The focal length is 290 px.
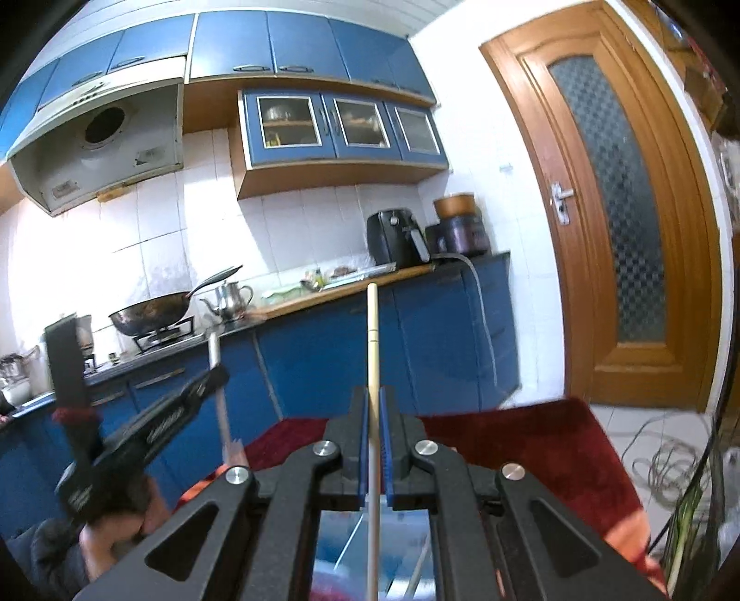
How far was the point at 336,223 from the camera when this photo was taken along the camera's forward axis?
1362 mm

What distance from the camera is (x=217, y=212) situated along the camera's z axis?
1.05 meters

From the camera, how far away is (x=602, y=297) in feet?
2.95

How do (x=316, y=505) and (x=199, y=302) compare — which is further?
(x=199, y=302)

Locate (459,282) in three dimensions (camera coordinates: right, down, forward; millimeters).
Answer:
(365, -158, 1127)

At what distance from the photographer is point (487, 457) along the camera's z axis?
0.979ft

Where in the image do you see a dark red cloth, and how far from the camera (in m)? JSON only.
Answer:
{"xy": [532, 444], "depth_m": 0.290}

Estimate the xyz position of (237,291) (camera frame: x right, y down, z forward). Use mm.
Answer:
(-537, -118, 1048)

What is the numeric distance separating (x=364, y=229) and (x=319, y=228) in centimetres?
25.9

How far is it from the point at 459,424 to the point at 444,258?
3.161 feet

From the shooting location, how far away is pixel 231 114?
3.021 feet

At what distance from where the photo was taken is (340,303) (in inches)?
32.74

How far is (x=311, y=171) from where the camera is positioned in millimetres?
1060

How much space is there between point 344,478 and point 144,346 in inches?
39.13

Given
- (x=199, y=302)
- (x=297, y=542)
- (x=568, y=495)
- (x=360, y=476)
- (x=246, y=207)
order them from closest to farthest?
(x=297, y=542)
(x=360, y=476)
(x=568, y=495)
(x=199, y=302)
(x=246, y=207)

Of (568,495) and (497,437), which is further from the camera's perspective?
(497,437)

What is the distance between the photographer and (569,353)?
1100mm

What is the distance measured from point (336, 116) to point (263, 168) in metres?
0.44
